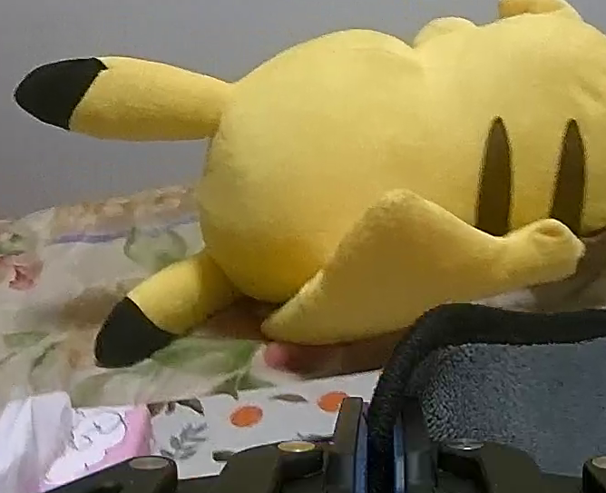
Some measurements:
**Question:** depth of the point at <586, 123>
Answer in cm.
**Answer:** 46.9 centimetres

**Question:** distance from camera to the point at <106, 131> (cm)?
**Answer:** 48.3 centimetres

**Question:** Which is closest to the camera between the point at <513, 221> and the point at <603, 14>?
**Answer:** the point at <513, 221>

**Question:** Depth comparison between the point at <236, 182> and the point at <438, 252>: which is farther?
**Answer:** the point at <236, 182>

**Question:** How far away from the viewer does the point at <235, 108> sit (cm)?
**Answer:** 48.7 centimetres

